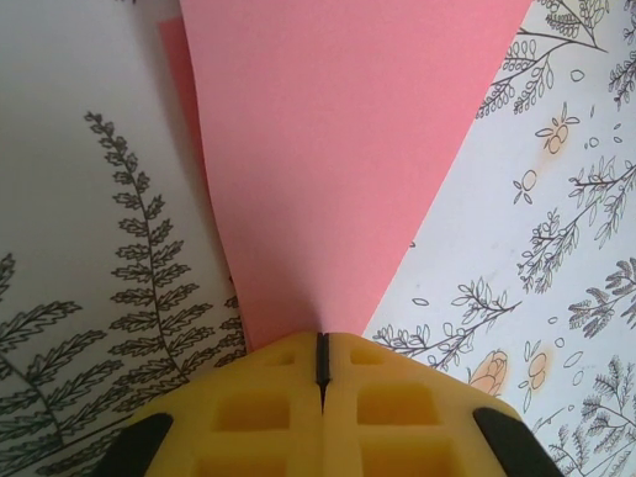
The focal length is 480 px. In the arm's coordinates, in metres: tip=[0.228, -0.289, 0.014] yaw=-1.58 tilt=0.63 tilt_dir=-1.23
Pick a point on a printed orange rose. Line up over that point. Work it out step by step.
Printed orange rose: at (487, 379)
Going straight down, the gripper lands at: (315, 352)
Offset right in the picture ~ 0.057 m
Offset up in the picture ~ -0.031 m
Picture right, in the arm's axes = (cos(yaw), sin(yaw)) = (cos(-1.58), sin(-1.58)) = (-0.009, -1.000)
Picture up, in the arm's axes = (-sin(yaw), cos(yaw)) = (1.000, -0.009)
Move = offset right * picture right + offset up * picture up = 0.057 * (-0.009, -1.000) + (-0.031) * (1.000, -0.009) = (-0.032, -0.057) m
Target = tip + move = (0.228, -0.289) + (-0.032, -0.057) = (0.196, -0.346) m
Length of the move = sqrt((-0.032)**2 + (-0.057)**2) = 0.065 m
Already lined up (within 0.02 m)? 0.065 >= 0.02, so no
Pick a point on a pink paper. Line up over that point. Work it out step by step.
Pink paper: at (345, 73)
Going straight down, the gripper lands at: (315, 352)
Offset right in the picture ~ 0.007 m
Offset up in the picture ~ 0.054 m
Picture right, in the arm's axes = (cos(yaw), sin(yaw)) = (cos(-1.58), sin(-1.58)) = (-0.009, -1.000)
Picture up, in the arm's axes = (-sin(yaw), cos(yaw)) = (1.000, -0.009)
Move = offset right * picture right + offset up * picture up = 0.007 * (-0.009, -1.000) + 0.054 * (1.000, -0.009) = (0.054, -0.007) m
Target = tip + move = (0.228, -0.289) + (0.054, -0.007) = (0.282, -0.296) m
Length of the move = sqrt(0.054**2 + (-0.007)**2) = 0.054 m
Already lined up (within 0.02 m)? 0.054 >= 0.02, so no
